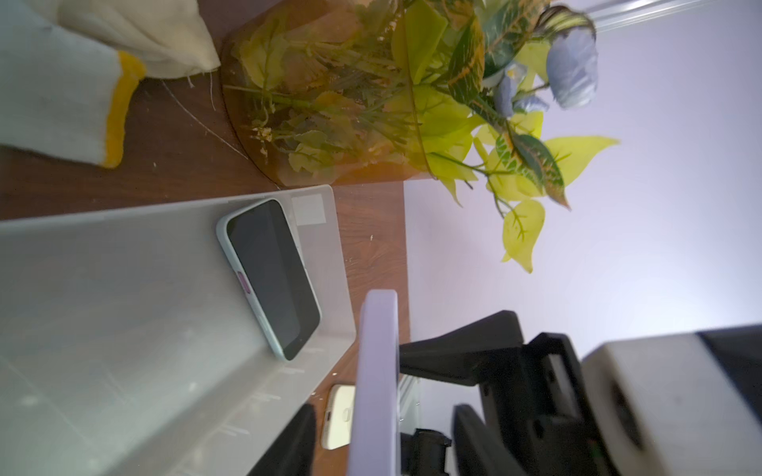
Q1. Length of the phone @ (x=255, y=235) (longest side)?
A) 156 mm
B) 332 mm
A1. A) 156 mm

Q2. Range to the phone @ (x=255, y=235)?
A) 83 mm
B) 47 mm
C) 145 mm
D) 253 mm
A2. D) 253 mm

